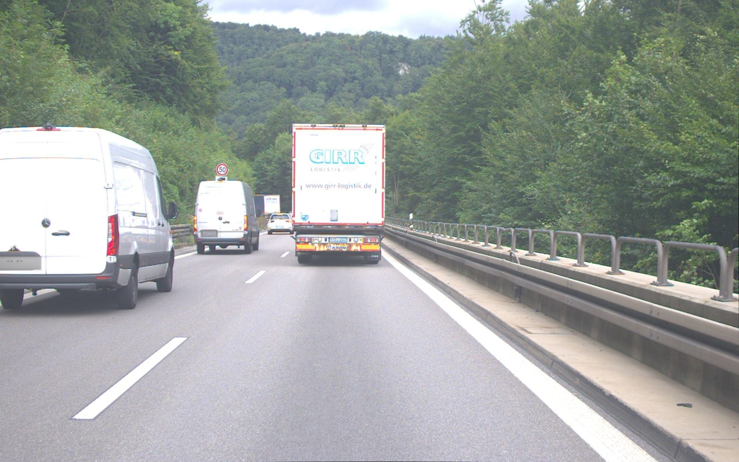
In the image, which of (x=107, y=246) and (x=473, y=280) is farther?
(x=473, y=280)

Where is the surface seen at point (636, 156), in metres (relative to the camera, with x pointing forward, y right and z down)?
(31.70, 6.48, -1.66)

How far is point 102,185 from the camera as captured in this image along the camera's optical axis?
17.2 metres

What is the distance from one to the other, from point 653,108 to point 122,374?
2224 centimetres

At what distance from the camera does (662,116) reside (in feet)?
94.8

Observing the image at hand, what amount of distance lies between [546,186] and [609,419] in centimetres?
4300

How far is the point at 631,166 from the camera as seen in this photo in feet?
113

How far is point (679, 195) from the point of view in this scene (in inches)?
1097

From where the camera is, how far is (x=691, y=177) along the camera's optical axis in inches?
1077

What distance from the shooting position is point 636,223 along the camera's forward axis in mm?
36787

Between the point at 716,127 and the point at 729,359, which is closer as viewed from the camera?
the point at 729,359

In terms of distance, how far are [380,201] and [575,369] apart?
23.7 metres

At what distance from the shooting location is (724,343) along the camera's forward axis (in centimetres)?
911

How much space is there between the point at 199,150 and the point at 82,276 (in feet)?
182

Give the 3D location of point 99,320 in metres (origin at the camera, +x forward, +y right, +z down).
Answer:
(18.20, -3.69, 1.29)

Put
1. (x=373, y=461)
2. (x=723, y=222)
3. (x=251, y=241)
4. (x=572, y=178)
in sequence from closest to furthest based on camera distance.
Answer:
(x=373, y=461) → (x=723, y=222) → (x=251, y=241) → (x=572, y=178)

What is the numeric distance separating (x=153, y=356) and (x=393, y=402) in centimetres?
398

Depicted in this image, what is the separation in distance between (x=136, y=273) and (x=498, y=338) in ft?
19.4

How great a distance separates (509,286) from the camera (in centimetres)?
2269

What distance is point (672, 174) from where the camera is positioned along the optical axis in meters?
31.6

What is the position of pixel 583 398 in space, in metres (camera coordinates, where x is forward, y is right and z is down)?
(10.86, 1.78, 1.41)

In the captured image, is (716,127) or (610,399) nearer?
(610,399)

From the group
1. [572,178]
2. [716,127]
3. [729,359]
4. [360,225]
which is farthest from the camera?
[572,178]
